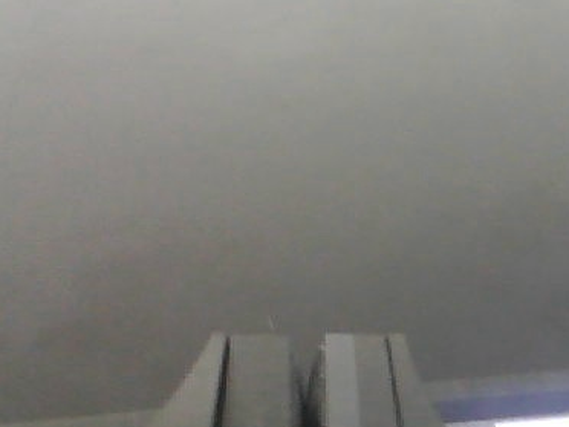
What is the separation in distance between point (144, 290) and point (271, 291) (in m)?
0.056

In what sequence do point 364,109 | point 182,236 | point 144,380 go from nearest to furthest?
1. point 144,380
2. point 182,236
3. point 364,109

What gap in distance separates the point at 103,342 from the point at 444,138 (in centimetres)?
20.7

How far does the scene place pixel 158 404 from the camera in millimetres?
278

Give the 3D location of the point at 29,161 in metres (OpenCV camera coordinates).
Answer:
(-0.141, -0.029, 0.425)

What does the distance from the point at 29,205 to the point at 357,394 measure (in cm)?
32.2

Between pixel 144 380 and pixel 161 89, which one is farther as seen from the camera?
pixel 161 89

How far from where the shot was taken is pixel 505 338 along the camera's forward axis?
29.0 centimetres

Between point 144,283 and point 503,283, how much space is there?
0.154 meters

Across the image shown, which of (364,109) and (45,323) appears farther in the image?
(364,109)

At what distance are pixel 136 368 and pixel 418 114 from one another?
0.723 ft

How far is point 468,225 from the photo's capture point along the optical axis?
34.5 centimetres

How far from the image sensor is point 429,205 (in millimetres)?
359

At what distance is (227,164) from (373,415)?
0.319 meters

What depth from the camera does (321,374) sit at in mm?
105

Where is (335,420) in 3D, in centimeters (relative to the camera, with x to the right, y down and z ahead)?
(0.6, 2.5, 9.3)

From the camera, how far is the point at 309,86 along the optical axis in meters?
0.469

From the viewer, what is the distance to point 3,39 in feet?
1.884

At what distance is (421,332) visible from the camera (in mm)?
294

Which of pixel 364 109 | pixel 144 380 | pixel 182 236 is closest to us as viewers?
pixel 144 380

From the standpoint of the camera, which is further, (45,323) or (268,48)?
(268,48)

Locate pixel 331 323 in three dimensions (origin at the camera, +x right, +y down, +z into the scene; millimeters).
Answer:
(19, 44, 302)

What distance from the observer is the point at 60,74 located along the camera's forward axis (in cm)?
51.7
